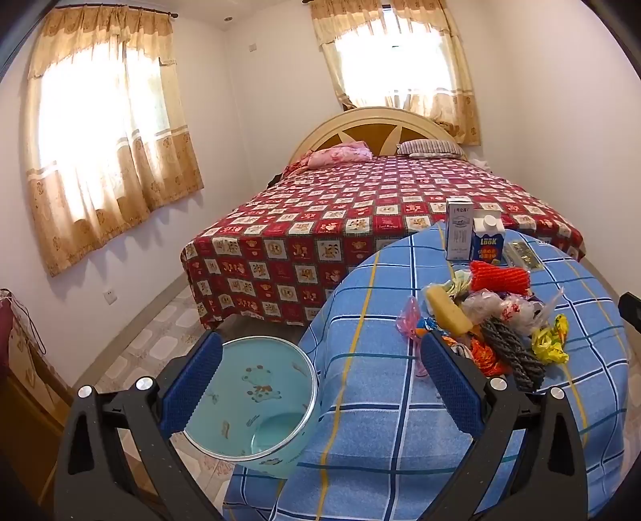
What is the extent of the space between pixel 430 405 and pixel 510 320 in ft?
0.492

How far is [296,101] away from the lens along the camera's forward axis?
7.707 feet

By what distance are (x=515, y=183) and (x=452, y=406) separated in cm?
307.1

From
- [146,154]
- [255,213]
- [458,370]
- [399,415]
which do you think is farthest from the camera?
[146,154]

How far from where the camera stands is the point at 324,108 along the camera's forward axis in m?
2.326

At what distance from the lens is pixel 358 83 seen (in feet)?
6.947

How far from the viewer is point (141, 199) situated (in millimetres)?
1341

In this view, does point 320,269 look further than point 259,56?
No

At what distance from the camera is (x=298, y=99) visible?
2333 millimetres

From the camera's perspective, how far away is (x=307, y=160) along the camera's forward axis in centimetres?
225.9

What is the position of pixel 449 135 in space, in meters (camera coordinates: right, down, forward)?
(1.339, -1.339, 2.071)

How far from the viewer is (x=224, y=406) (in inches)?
15.12

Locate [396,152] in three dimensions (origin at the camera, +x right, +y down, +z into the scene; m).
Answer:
(0.791, -1.174, 2.331)

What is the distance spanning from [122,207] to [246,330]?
117.8 cm

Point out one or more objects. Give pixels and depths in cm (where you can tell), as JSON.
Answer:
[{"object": "wooden cabinet", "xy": [28, 384]}, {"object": "light blue bin", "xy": [256, 400], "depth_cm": 44.5}]

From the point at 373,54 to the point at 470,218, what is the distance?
102.01 inches

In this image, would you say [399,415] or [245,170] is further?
[245,170]

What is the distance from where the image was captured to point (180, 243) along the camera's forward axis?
1.865 m
